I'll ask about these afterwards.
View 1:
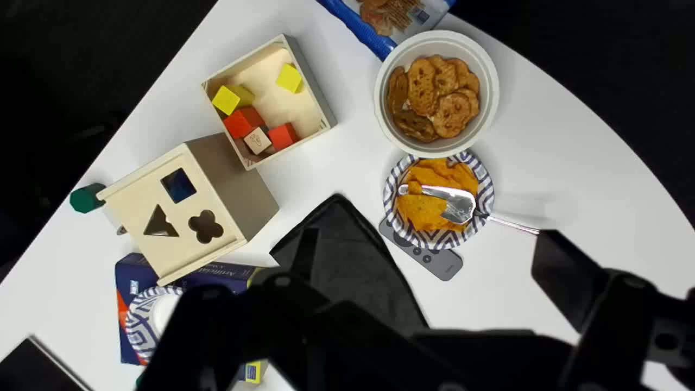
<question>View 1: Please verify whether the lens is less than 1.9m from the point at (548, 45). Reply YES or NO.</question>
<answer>YES</answer>
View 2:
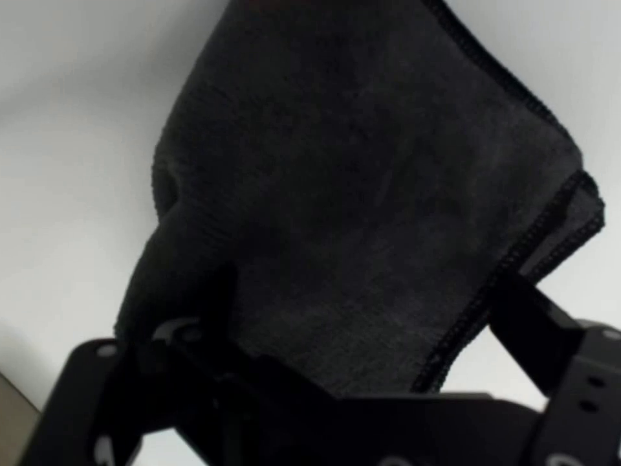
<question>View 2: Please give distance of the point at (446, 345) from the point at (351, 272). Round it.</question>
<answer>0.05m</answer>
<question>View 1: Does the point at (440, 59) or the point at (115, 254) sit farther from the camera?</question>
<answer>the point at (115, 254)</answer>
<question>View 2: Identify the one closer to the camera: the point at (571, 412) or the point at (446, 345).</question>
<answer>the point at (571, 412)</answer>
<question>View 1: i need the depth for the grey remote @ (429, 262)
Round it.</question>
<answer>0.61m</answer>
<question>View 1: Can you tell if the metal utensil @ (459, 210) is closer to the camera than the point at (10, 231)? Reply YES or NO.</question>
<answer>YES</answer>
